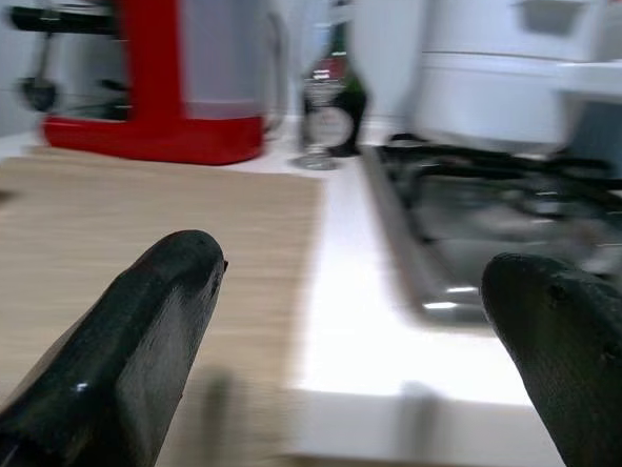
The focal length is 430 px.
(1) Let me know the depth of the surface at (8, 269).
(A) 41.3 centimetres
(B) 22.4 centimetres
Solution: B
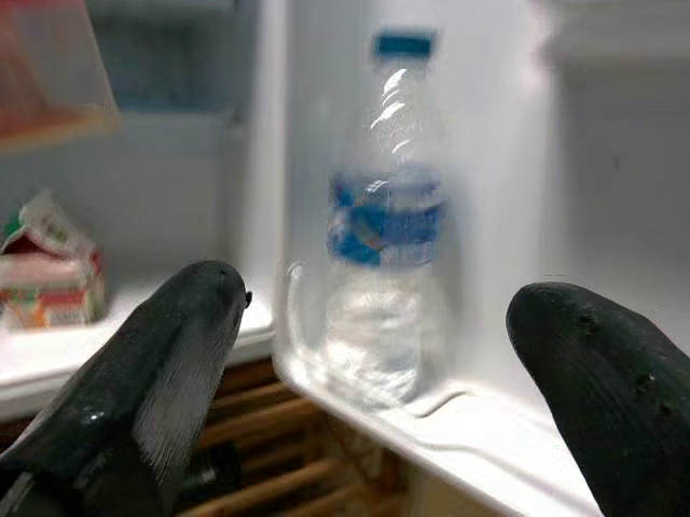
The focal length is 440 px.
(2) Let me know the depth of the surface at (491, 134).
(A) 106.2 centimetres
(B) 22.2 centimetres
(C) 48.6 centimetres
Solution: B
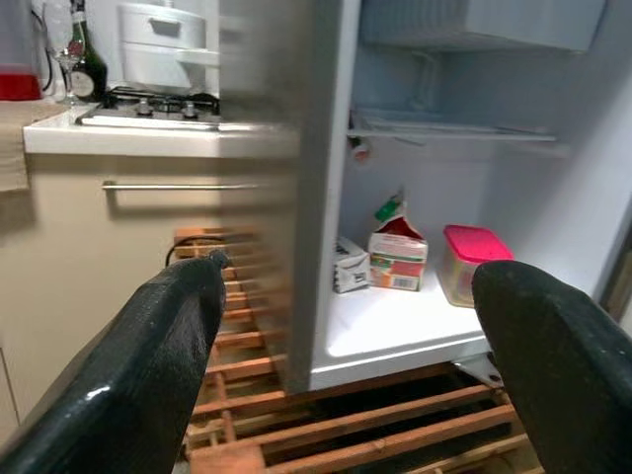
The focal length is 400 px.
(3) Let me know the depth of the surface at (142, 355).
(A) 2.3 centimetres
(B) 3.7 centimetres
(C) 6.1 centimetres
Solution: C
